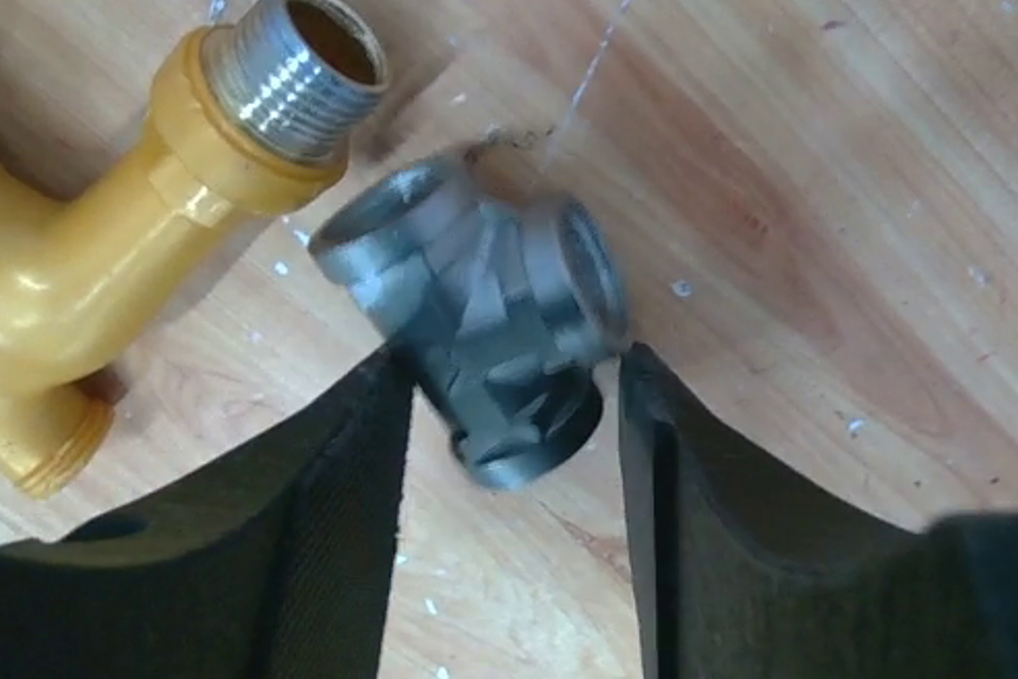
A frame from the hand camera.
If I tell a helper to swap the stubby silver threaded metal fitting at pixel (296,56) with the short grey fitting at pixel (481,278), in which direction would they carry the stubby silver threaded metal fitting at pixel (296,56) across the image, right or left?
right
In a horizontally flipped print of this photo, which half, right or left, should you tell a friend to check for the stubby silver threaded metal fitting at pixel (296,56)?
right
